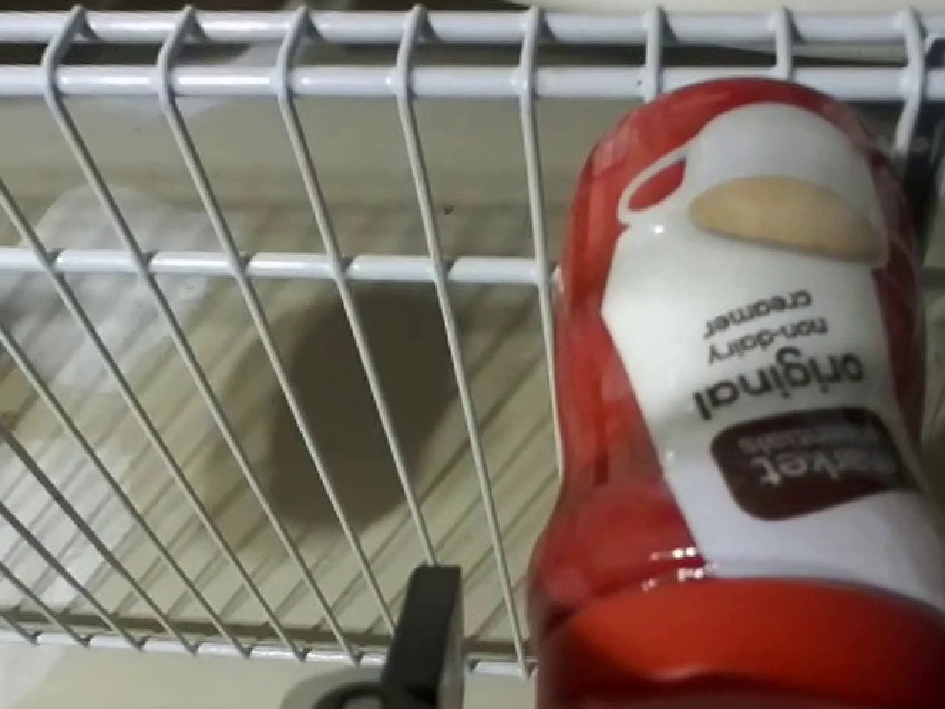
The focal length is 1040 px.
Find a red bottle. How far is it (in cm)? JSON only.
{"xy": [750, 581], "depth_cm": 14.0}
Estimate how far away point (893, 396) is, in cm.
16.7
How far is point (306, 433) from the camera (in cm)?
31.1
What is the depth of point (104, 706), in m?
0.478
